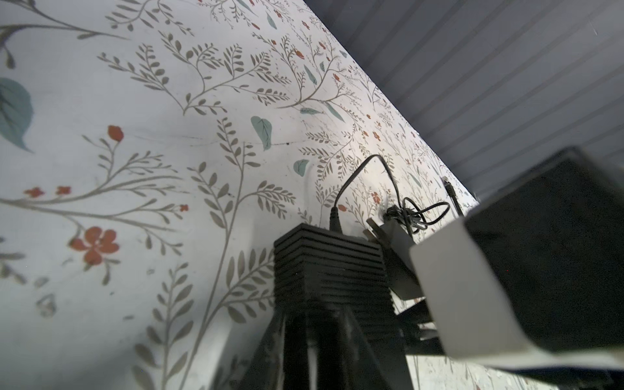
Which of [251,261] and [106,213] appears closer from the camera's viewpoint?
[106,213]

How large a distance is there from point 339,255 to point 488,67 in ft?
1.784

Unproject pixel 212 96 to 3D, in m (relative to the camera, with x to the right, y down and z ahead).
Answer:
(-0.070, -0.065, 0.153)

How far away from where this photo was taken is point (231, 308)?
0.099m

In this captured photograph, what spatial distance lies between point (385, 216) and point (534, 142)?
524 millimetres

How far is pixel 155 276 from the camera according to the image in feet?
0.286

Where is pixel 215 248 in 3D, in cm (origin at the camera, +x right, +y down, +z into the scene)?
(-4.7, 2.4, 10.7)

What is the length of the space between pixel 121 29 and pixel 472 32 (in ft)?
1.793

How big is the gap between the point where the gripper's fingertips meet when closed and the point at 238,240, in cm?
5.2

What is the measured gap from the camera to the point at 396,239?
16.8 centimetres

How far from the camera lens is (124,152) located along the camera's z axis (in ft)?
0.331

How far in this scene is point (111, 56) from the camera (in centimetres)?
11.9

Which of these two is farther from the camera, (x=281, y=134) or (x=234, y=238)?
(x=281, y=134)

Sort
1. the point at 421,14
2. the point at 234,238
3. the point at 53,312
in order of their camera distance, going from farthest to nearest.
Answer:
1. the point at 421,14
2. the point at 234,238
3. the point at 53,312

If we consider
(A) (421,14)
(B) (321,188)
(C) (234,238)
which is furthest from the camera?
(A) (421,14)

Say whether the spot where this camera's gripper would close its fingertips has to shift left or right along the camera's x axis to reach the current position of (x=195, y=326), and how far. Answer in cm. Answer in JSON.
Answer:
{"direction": "left", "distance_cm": 4.6}

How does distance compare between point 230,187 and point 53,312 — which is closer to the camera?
point 53,312

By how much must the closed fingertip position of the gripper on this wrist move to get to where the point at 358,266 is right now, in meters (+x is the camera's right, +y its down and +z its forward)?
(0.026, -0.014, 0.028)

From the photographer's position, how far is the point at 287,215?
0.477ft

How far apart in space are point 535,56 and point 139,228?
2.109 ft

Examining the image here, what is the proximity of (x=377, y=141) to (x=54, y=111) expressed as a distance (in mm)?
307

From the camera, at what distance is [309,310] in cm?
9.2

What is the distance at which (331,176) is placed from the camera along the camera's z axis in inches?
7.90

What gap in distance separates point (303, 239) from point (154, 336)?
0.216 ft

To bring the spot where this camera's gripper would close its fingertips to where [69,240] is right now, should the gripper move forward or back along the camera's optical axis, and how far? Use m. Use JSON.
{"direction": "back", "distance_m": 0.017}

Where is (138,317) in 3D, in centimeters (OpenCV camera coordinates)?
(-6.2, 4.1, 7.9)

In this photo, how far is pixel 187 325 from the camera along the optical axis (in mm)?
86
